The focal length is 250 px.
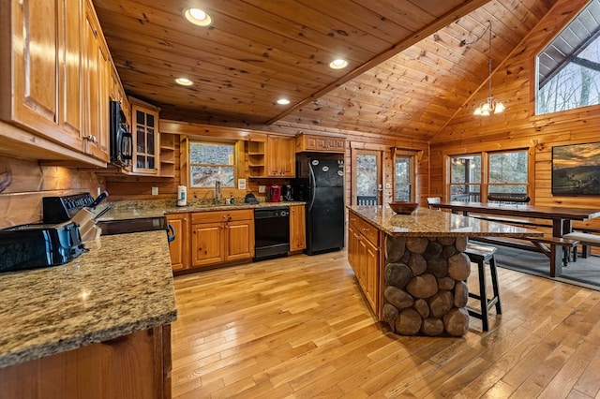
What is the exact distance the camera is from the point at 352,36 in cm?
205

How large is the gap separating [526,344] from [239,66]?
3422mm

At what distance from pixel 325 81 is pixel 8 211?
2.75 m

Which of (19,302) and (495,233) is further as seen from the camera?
(495,233)

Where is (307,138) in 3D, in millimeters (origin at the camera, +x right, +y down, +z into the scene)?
(117, -1025, 4230)

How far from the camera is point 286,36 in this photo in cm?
207

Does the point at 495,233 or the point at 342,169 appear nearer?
the point at 495,233

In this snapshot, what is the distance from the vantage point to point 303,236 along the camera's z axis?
14.2 feet

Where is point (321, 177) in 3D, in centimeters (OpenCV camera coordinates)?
(36, -37, 427)

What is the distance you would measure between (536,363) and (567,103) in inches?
197

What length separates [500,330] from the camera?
210cm

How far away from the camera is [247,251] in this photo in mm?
3809

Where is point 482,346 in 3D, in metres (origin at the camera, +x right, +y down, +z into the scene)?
(1.37, 1.10, 1.90)

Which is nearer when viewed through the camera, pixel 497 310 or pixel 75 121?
pixel 75 121

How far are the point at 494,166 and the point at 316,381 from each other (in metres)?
5.89

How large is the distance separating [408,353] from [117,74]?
3.34 metres

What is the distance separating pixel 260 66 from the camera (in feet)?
8.43

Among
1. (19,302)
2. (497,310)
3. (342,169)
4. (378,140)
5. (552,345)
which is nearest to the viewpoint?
(19,302)

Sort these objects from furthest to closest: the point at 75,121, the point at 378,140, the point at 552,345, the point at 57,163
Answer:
1. the point at 378,140
2. the point at 552,345
3. the point at 57,163
4. the point at 75,121

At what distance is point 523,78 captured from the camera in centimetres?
480

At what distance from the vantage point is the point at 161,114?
367 cm

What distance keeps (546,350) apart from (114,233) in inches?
137

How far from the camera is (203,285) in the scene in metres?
3.09
